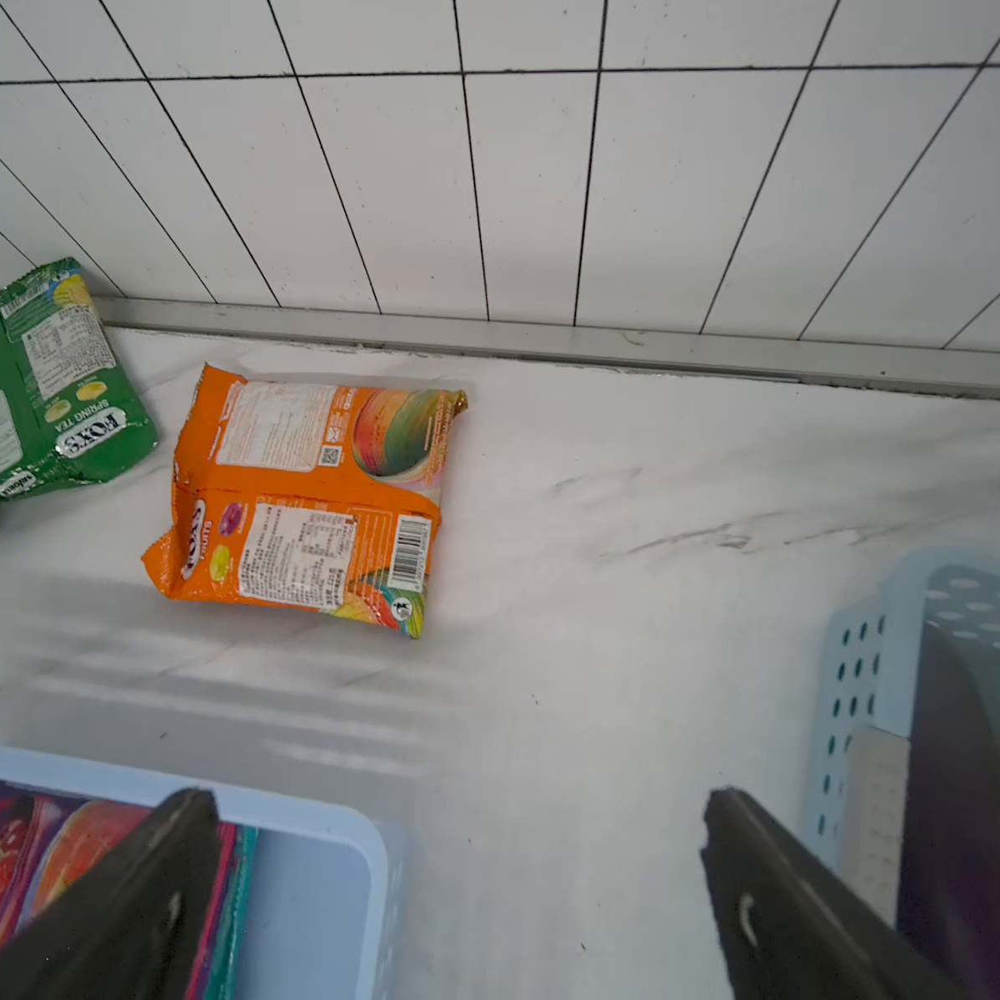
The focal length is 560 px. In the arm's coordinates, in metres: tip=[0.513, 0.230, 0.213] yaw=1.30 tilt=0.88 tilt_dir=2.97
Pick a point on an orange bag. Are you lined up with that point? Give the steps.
Orange bag: pixel (307, 515)
Where the gripper would land if lowered straight down: (507, 782)
Offset right in the picture ≈ -0.103 m
Offset up in the picture ≈ 0.120 m
Picture right, in the arm's axes = (cos(yaw), sin(yaw)) = (cos(1.30), sin(1.30)) = (0.267, 0.964)
Picture up, in the arm's axes = (-sin(yaw), cos(yaw)) = (-0.964, 0.267)
Move = offset right × picture right + offset up × picture up = -0.103 × (0.267, 0.964) + 0.120 × (-0.964, 0.267) = (-0.143, -0.067) m
Goal = tip + move = (0.513, 0.230) + (-0.143, -0.067) = (0.370, 0.163) m
Length of the move = √((-0.143)² + (-0.067)²) = 0.158 m
Lined up (within 0.02 m)? 0.158 ≥ 0.02, so no
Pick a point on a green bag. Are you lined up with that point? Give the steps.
Green bag: pixel (34, 414)
Where the gripper would land if lowered straight down: (507, 782)
Offset right in the picture ≈ -0.296 m
Offset up in the picture ≈ 0.196 m
Picture right, in the arm's axes = (cos(yaw), sin(yaw)) = (cos(1.30), sin(1.30)) = (0.267, 0.964)
Picture up, in the arm's axes = (-sin(yaw), cos(yaw)) = (-0.964, 0.267)
Move = offset right × picture right + offset up × picture up = -0.296 × (0.267, 0.964) + 0.196 × (-0.964, 0.267) = (-0.268, -0.233) m
Goal = tip + move = (0.513, 0.230) + (-0.268, -0.233) = (0.245, -0.003) m
Length of the move = √((-0.268)² + (-0.233)²) = 0.355 m
Lined up (within 0.02 m)? 0.355 ≥ 0.02, so no
